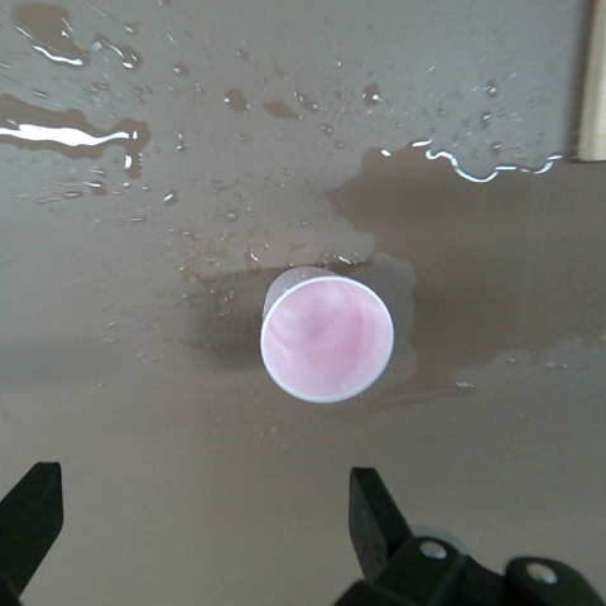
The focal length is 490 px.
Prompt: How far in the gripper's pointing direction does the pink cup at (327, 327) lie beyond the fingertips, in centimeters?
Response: 20.1 cm or so.

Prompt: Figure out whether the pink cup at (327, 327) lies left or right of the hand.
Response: The pink cup at (327, 327)? right.

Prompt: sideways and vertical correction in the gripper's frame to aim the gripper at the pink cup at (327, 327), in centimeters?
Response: You'd move 7.6 cm right and 3.1 cm up.

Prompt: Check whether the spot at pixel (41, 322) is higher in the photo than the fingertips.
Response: Yes.

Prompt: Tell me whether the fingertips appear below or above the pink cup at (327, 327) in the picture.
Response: In the picture, the fingertips are below the pink cup at (327, 327).

